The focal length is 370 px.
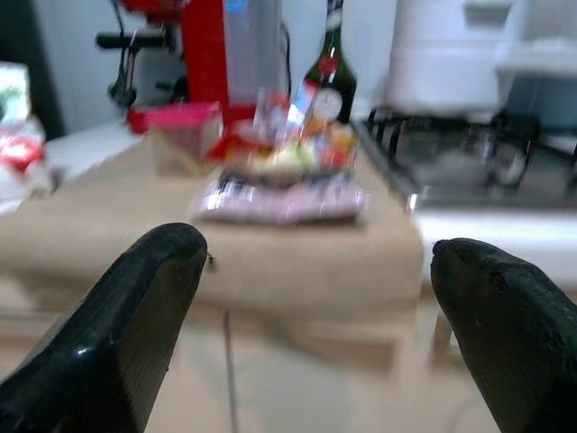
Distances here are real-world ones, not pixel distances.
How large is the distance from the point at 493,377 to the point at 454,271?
25 mm

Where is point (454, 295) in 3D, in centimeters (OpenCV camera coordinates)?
(4.2, 2.0, 9.1)

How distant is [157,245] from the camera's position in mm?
79

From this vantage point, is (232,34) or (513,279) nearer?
(513,279)

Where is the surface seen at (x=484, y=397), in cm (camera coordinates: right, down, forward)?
(4.4, 4.0, 8.0)

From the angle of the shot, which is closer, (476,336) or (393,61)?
(476,336)

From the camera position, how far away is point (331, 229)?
27.0 cm

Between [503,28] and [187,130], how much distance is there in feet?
1.424

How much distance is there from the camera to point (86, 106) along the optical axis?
0.813 m

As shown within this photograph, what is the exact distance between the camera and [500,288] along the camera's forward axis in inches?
2.83

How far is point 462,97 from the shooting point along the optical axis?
0.520 m

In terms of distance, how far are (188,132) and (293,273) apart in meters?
0.194

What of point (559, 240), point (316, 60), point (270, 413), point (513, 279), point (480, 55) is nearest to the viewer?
point (513, 279)

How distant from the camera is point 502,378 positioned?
0.072m

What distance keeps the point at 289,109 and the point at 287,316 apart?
0.171m

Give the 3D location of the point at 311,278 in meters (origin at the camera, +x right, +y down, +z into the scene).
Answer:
(0.018, 0.047, 0.269)

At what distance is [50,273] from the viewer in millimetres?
293

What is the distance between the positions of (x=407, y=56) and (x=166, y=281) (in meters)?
0.576

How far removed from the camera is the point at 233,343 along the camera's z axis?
340 mm

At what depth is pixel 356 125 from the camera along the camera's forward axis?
657mm

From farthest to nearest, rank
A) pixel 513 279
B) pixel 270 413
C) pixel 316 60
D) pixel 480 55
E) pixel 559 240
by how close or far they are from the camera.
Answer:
pixel 316 60 → pixel 480 55 → pixel 270 413 → pixel 559 240 → pixel 513 279

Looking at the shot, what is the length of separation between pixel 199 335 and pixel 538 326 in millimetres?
318
